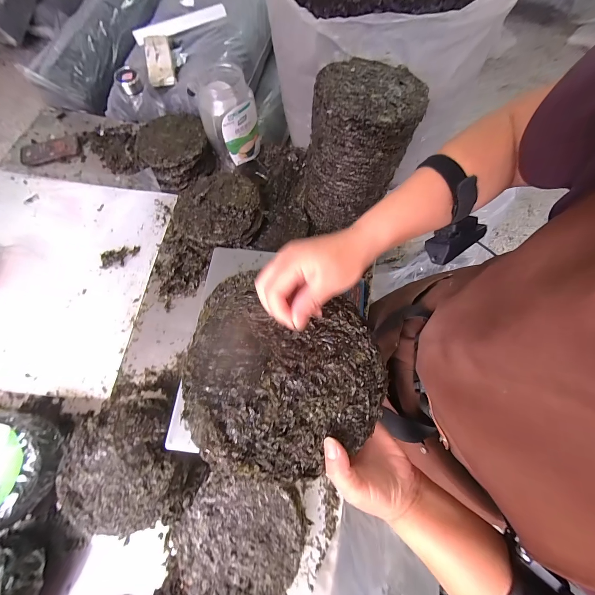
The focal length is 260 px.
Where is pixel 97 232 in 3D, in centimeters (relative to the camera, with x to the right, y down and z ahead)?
(-53.0, -17.2, 70.2)

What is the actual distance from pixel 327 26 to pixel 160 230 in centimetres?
58.7

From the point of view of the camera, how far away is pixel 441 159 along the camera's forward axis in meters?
0.28

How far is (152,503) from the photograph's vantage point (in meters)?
0.44

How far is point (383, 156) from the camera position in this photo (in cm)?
49.7

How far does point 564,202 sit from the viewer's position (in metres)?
0.24

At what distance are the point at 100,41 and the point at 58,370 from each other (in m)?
1.03

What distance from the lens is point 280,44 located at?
646mm

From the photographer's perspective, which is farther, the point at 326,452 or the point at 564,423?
the point at 326,452

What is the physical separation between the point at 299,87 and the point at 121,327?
2.425 ft

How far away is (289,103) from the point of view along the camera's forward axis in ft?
2.55

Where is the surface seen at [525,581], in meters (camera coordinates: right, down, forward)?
(0.183, 0.229, 0.213)

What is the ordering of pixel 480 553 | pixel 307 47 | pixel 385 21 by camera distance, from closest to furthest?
pixel 480 553 < pixel 385 21 < pixel 307 47

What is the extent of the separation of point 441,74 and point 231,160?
1.810 feet

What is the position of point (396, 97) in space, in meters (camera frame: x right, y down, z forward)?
(0.177, -0.360, 0.475)

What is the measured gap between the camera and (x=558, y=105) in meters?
0.22

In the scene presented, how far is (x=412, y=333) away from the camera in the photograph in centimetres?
38.5

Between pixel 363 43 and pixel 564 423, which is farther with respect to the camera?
pixel 363 43

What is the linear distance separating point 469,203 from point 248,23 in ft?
3.35

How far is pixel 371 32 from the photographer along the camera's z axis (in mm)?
515

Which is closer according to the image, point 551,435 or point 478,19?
point 551,435

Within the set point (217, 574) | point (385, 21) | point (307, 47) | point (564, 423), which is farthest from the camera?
point (307, 47)

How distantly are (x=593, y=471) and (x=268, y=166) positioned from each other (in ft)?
2.82
